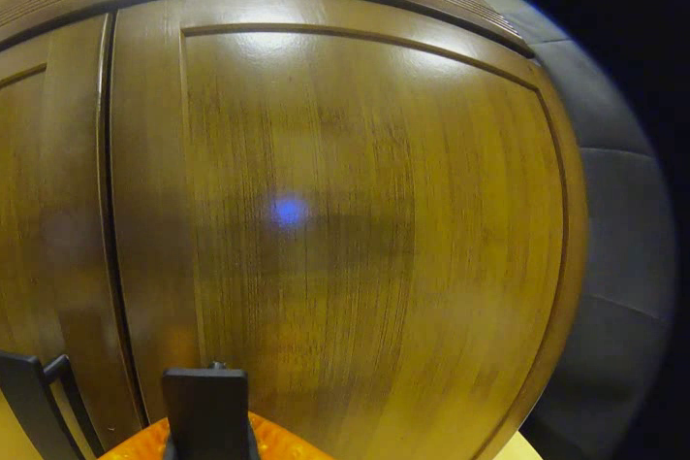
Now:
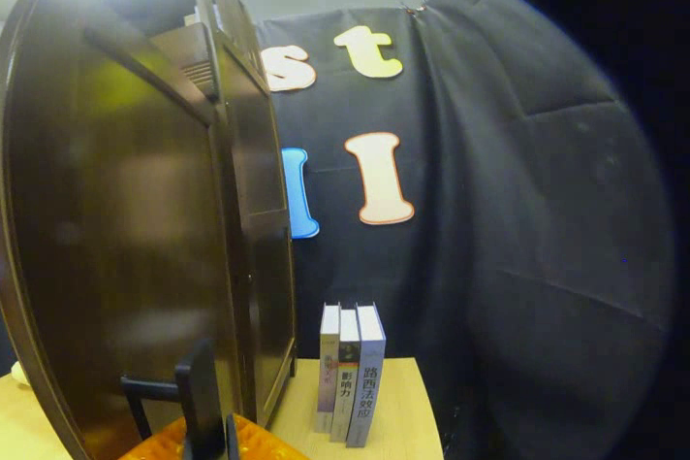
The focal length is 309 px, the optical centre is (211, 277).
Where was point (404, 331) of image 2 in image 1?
hidden
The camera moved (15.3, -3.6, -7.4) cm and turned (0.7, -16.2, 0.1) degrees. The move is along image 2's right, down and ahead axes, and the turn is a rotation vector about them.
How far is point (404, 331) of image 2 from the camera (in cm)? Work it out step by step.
Match in image 1: hidden, so can't triangulate
Depth by eye ≈ 82.1 cm
